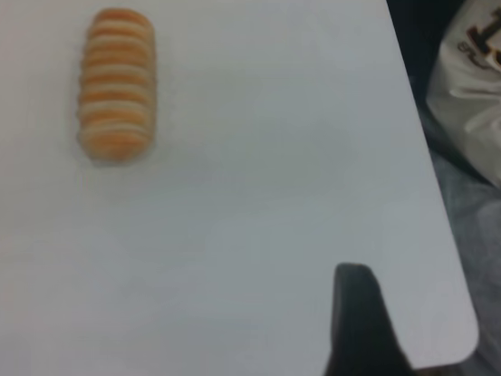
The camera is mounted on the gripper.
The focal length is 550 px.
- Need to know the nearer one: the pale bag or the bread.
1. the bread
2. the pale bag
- 1
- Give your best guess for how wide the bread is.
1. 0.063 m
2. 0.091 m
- 1
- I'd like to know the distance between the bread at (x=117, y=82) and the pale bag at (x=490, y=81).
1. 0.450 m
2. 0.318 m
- 1
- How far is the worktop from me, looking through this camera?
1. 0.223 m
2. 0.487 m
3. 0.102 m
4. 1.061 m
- 2
